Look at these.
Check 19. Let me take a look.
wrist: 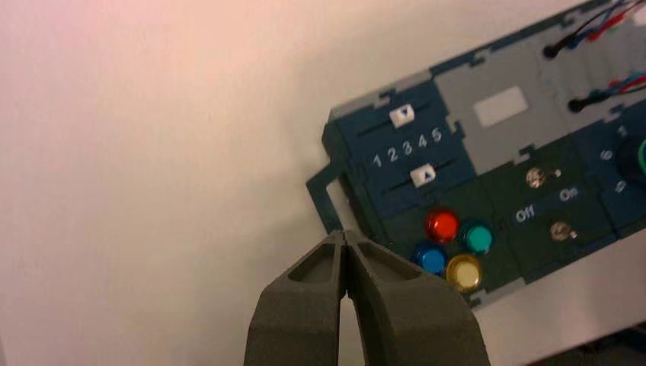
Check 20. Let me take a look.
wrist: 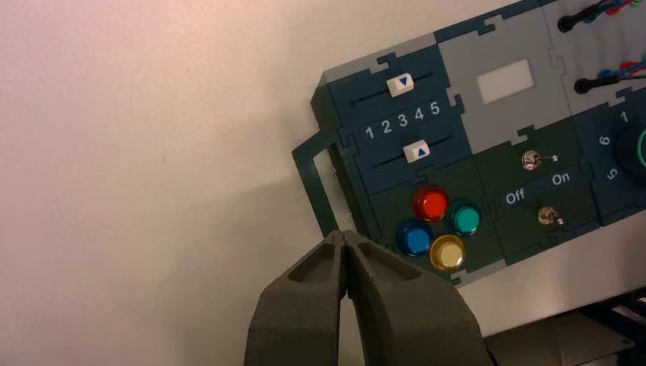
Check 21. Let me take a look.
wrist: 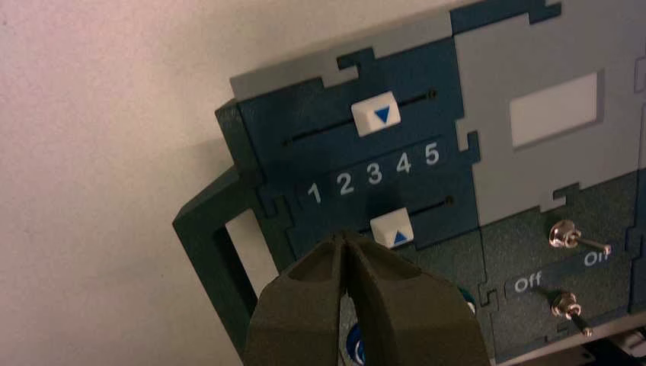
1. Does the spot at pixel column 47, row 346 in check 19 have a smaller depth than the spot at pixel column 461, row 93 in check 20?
no
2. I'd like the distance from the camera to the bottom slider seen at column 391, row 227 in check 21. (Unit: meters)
about 0.154 meters
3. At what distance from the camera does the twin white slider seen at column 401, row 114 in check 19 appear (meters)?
about 0.284 meters
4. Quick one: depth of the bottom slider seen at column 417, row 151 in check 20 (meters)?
about 0.266 meters
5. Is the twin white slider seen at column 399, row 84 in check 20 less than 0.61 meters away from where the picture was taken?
yes
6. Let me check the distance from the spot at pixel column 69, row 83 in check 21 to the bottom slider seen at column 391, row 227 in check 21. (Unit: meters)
about 0.210 meters
